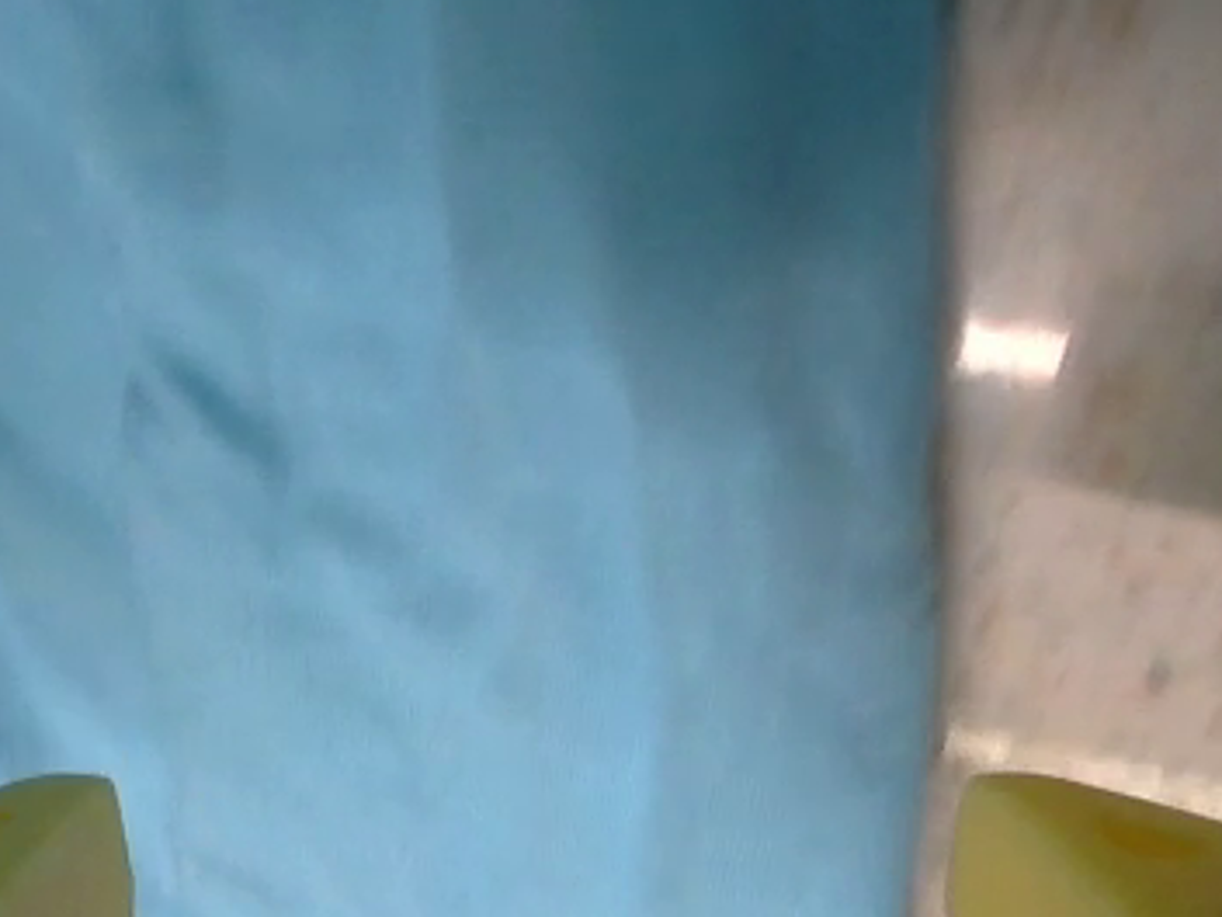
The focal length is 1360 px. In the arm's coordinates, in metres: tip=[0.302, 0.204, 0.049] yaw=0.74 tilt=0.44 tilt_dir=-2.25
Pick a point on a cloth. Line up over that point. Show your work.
Cloth: at (175, 67)
Spot straight below the gripper: (713, 516)
Offset right in the picture ≈ -0.053 m
Offset up in the picture ≈ 0.036 m
Picture right, in the arm's axes = (cos(yaw), sin(yaw)) = (cos(0.74), sin(0.74)) = (0.738, 0.674)
Picture up, in the arm's axes = (-sin(yaw), cos(yaw)) = (-0.674, 0.738)
Move = offset right × picture right + offset up × picture up = -0.053 × (0.738, 0.674) + 0.036 × (-0.674, 0.738) = (-0.063, -0.009) m
New position = tip + move = (0.302, 0.204) + (-0.063, -0.009) = (0.239, 0.195) m
Distance to move = √((-0.063)² + (-0.009)²) = 0.064 m
Lined up before the move (within 0.02 m)? 0.064 ≥ 0.02, so no
